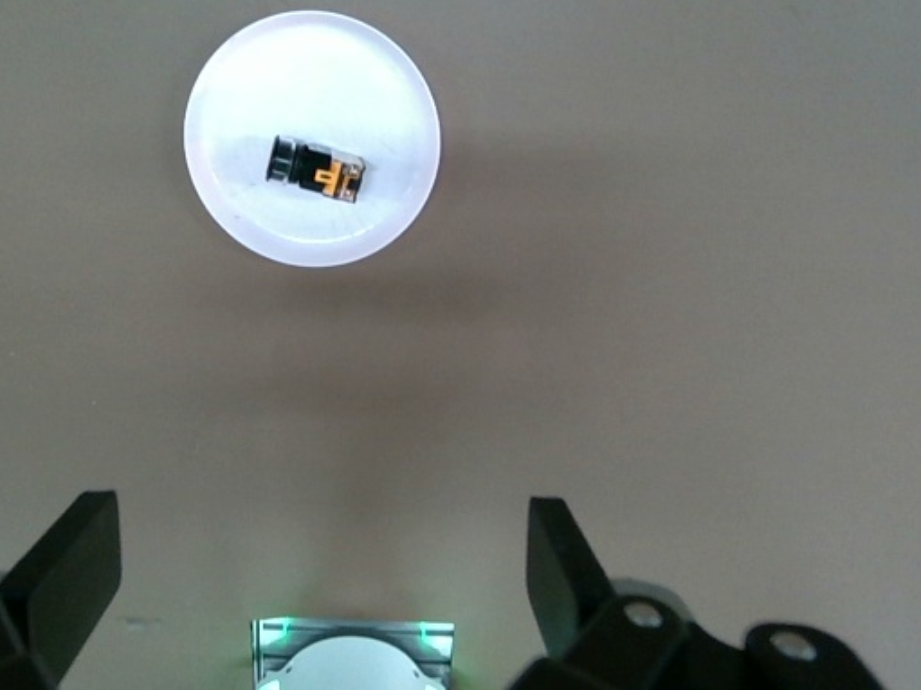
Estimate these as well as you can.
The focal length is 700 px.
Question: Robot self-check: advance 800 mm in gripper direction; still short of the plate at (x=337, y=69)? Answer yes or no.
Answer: no

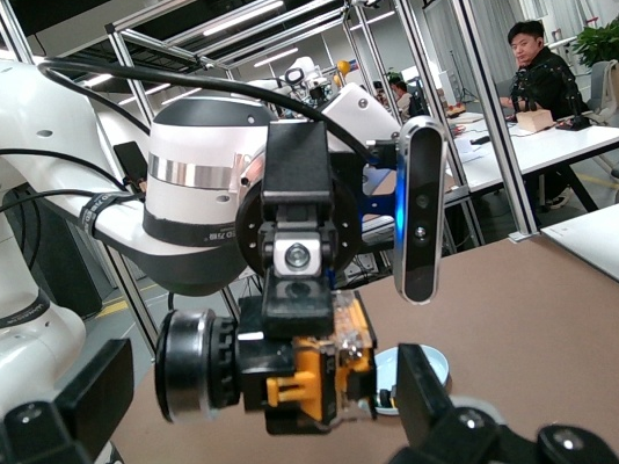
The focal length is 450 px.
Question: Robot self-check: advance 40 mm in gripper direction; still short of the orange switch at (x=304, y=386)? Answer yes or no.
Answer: no

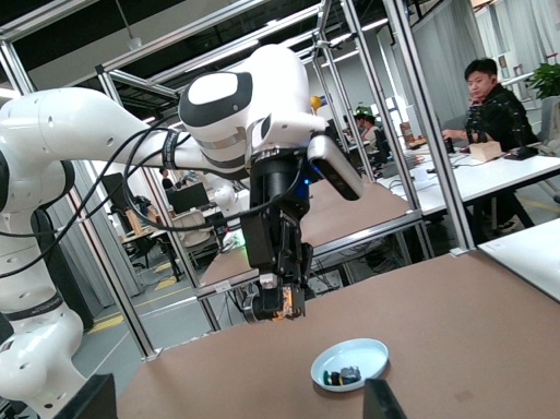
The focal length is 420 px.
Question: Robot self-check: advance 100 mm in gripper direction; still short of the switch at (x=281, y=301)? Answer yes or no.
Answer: yes

